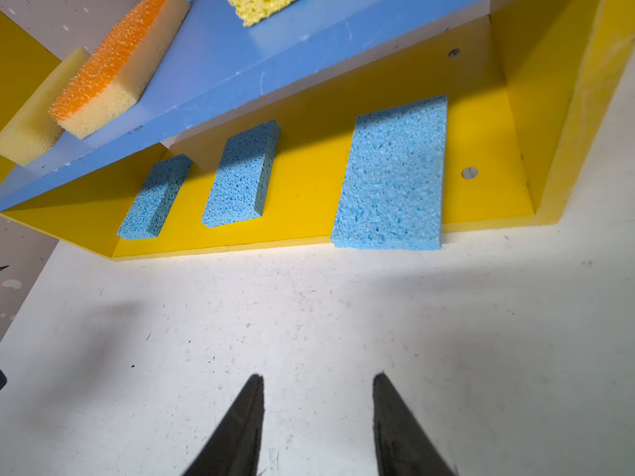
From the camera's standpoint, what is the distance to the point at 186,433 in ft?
0.711

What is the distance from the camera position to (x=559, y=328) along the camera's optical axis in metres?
0.139

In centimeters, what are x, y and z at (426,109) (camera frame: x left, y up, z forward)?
(-8.6, 9.5, 21.2)

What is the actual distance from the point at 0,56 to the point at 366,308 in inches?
18.94

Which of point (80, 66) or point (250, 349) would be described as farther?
point (80, 66)

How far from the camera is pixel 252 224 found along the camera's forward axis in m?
0.272

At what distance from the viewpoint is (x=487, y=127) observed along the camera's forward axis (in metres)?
0.196

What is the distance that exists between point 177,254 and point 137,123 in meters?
0.206

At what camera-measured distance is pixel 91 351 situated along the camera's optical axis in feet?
1.083

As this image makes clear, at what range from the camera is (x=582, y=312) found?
138 millimetres

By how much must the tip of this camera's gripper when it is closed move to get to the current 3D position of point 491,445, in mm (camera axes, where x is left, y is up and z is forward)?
(-85, -46, 37)

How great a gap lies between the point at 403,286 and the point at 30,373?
524mm

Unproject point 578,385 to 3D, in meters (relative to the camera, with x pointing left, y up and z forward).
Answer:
(-0.124, -0.065, 0.128)

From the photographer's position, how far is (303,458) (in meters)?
0.170

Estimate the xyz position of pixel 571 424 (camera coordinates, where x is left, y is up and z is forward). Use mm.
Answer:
(-116, -80, 124)

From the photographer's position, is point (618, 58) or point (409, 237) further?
point (409, 237)

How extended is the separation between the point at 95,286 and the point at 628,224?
564mm

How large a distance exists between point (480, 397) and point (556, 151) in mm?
118

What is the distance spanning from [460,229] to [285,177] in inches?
6.71

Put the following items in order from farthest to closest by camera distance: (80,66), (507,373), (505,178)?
(80,66), (505,178), (507,373)

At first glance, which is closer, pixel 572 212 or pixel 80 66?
pixel 572 212

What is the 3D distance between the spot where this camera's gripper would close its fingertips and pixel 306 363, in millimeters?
106

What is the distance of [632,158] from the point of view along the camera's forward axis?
15.6 centimetres

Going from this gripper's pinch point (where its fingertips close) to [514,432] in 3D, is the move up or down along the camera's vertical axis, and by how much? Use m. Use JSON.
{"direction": "down", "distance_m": 0.039}

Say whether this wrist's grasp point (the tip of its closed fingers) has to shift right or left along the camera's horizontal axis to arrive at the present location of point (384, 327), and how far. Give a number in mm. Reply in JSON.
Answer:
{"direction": "right", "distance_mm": 45}

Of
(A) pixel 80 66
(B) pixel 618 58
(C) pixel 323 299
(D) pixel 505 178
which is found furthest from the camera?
(A) pixel 80 66

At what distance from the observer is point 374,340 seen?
0.592 ft
